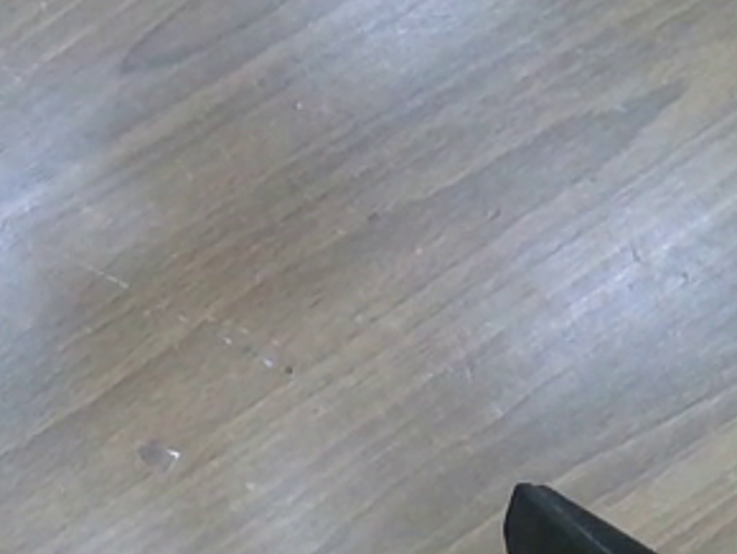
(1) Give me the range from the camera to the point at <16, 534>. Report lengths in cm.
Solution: 26.4 centimeters
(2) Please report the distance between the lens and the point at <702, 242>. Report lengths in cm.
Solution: 29.4 centimeters
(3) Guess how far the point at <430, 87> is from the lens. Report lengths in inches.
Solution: 10.8 inches
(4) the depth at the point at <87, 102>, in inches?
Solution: 10.1 inches
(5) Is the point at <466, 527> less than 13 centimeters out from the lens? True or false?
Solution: false
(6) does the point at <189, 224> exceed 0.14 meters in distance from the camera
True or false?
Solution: true
